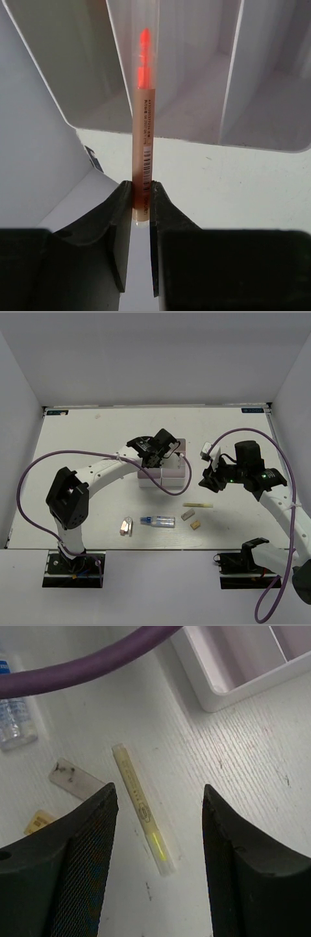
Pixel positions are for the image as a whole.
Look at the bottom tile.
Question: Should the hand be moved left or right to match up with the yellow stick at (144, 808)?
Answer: My answer: left.

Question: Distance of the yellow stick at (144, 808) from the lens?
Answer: 11.9 inches.

